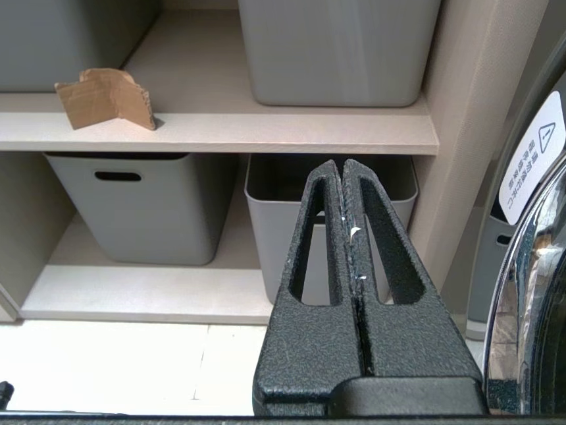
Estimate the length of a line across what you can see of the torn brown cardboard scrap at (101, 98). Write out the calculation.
True size ≈ 11.3 cm
Endpoints: (60, 98), (148, 99)
Size in the image = √((148 - 60)² + (99 - 98)²) = 88 px
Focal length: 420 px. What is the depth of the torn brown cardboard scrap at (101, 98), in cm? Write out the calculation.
Distance = focal length · true size / size in the image = 420 · 11.3 / 88 = 53.9 cm
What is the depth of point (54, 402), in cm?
71.7
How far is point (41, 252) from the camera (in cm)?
84.4
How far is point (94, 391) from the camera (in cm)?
73.0
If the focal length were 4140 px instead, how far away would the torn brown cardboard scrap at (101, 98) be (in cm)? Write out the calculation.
Distance = focal length · true size / size in the image = 4140 · 11.3 / 88 = 531.6 cm
